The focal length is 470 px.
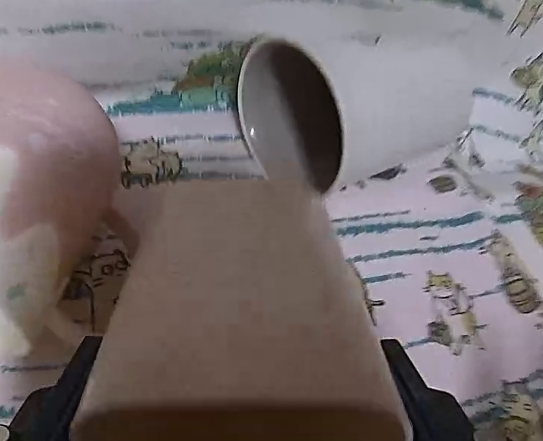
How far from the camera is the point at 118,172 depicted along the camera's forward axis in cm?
18.0

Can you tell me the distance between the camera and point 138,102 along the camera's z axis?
0.849 ft

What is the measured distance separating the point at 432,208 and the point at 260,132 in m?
0.106

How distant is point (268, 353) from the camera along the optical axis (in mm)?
76

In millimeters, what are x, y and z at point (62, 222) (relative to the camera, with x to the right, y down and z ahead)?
(-68, 0, 142)

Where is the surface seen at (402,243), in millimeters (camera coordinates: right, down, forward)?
(68, 12, 233)

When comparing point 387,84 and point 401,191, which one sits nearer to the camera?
point 387,84

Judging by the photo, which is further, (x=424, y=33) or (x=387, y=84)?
(x=424, y=33)

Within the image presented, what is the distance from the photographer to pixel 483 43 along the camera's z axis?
0.280 metres

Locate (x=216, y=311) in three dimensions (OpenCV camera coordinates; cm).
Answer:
(-1.1, 1.8, 8.8)

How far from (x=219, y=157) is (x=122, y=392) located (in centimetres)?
19.0

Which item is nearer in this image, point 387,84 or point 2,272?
point 2,272

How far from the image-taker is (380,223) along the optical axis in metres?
0.239

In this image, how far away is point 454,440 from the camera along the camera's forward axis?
0.236 ft

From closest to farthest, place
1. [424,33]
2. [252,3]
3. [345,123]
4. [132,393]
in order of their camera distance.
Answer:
1. [132,393]
2. [345,123]
3. [252,3]
4. [424,33]

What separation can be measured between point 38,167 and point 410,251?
178 millimetres

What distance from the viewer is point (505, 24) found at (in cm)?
27.1

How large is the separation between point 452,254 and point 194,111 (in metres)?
0.165

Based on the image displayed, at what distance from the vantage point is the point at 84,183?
153mm

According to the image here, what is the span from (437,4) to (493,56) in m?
0.079

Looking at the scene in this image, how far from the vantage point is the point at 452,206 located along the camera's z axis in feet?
0.841

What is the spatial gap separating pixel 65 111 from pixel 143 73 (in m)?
0.094

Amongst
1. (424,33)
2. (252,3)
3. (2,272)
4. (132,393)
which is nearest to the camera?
(132,393)
